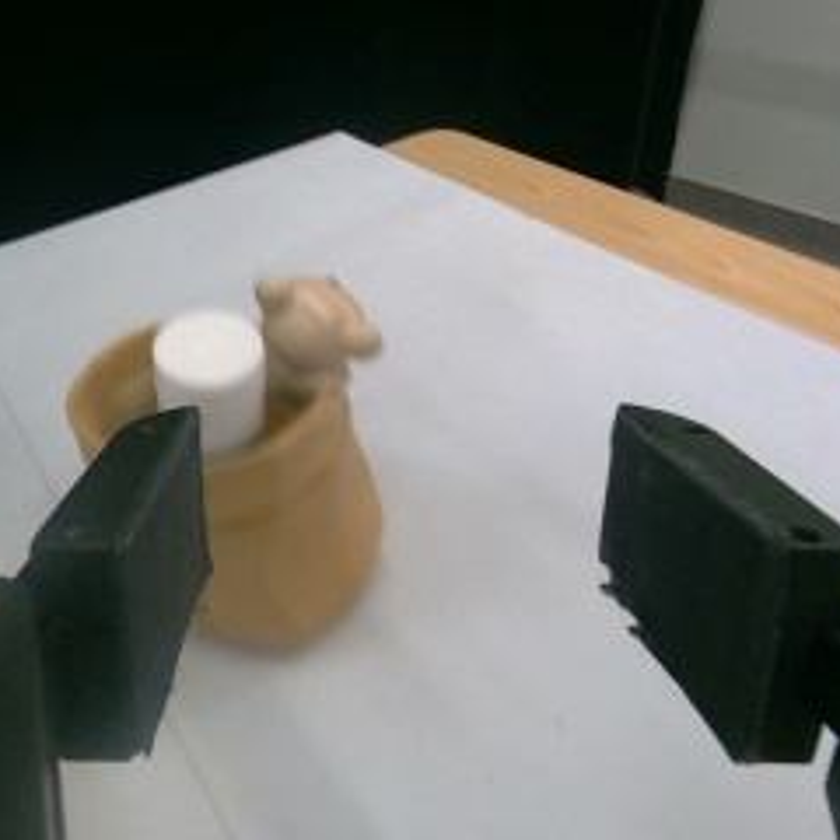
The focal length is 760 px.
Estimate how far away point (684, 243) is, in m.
0.43
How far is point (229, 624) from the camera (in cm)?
21.9
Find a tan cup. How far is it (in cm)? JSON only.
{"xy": [295, 516], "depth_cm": 19.8}
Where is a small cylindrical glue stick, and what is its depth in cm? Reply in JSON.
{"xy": [208, 341], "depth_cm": 19.7}
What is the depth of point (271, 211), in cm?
47.3
